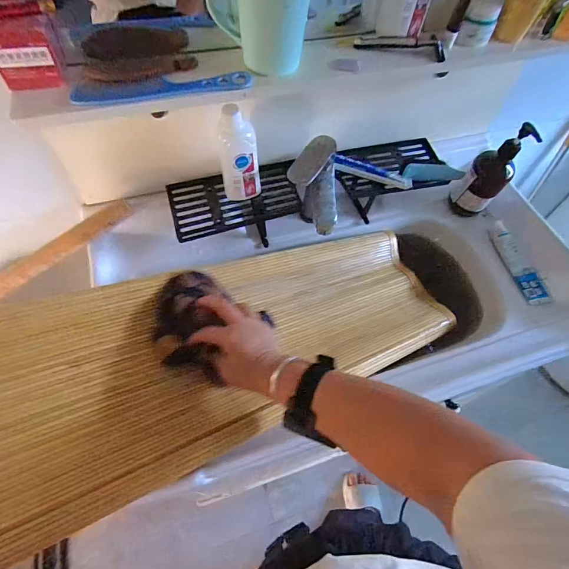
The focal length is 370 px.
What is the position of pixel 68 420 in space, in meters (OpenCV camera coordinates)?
(-0.247, 0.155, 0.417)

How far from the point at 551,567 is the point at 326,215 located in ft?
1.537

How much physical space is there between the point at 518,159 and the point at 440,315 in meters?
0.642

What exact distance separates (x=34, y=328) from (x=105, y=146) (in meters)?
0.300

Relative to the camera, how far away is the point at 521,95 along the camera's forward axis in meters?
1.022

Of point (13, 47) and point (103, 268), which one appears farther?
point (103, 268)

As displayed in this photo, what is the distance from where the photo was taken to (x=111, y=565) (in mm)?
993

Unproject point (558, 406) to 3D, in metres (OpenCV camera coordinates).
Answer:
(1.083, 0.484, 1.448)

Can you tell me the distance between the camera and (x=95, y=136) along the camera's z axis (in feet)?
1.830

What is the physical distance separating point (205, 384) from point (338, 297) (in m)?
0.287

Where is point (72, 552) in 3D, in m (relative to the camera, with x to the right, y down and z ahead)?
(-0.588, 0.741, 1.012)

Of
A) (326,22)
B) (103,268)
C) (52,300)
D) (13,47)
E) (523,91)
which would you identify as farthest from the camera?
(523,91)

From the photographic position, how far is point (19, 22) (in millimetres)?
370

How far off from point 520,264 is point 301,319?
1.403ft

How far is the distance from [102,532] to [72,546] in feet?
0.303

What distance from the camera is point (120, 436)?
422mm

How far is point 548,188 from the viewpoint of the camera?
1219mm

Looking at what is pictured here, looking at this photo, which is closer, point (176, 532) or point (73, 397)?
point (73, 397)

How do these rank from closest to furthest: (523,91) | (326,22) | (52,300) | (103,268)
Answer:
(52,300) < (326,22) < (103,268) < (523,91)

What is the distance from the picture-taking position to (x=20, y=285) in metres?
0.568

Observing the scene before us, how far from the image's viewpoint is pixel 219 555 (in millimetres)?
1042

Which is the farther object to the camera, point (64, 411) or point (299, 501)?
point (299, 501)

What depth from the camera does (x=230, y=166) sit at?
1.763 feet
